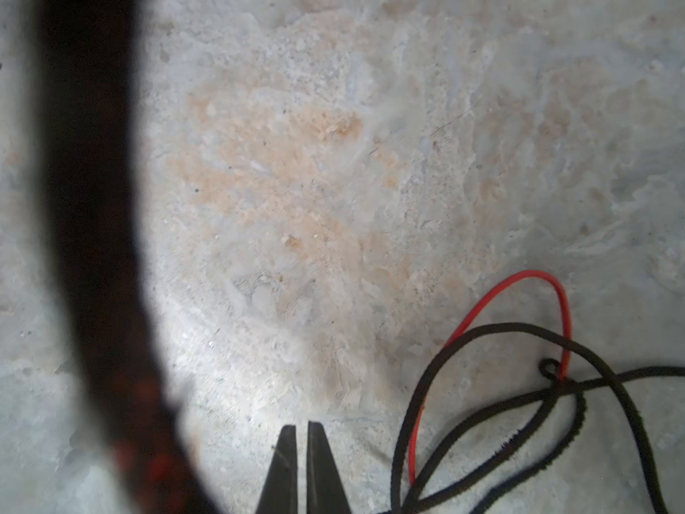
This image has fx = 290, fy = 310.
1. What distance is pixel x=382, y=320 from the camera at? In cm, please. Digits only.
15.9
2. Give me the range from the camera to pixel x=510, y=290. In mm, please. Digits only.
168
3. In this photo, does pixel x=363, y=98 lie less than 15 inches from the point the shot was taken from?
yep
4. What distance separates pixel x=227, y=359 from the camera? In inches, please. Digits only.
5.8
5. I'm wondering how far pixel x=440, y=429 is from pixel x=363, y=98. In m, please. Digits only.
0.171
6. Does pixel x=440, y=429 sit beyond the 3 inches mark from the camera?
yep
